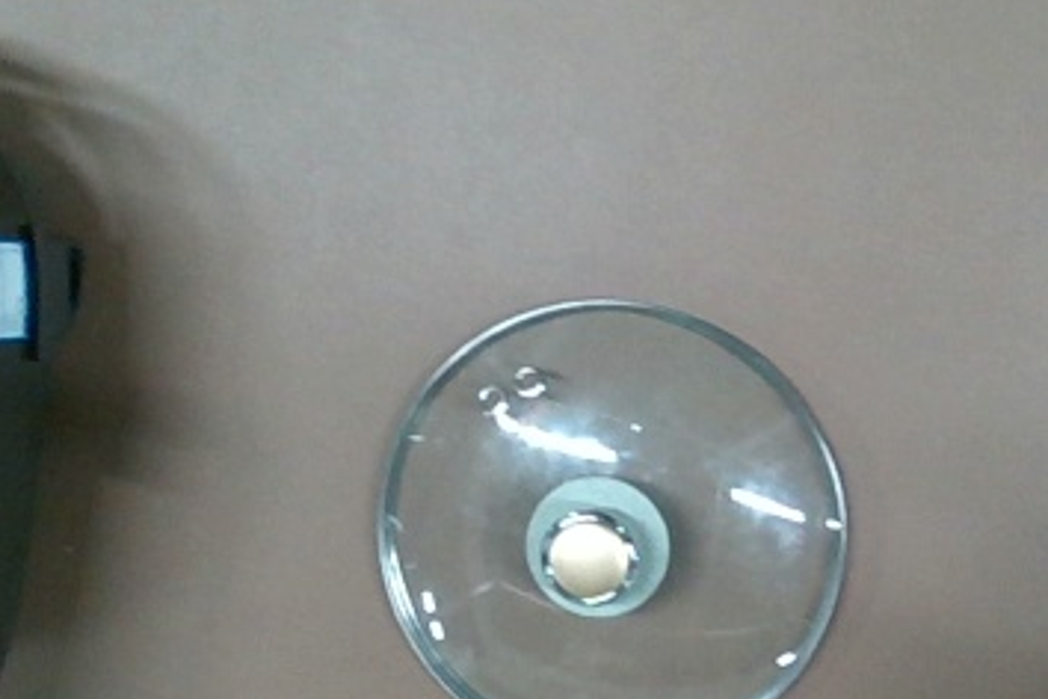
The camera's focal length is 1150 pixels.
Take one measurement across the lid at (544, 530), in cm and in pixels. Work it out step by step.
True span ≈ 24.1 cm
Edge pixels: (380, 530), (845, 530)
Apparent span = 845 − 380 = 465 px
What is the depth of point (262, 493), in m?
0.611
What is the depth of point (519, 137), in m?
0.565
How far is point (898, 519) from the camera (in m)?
0.577
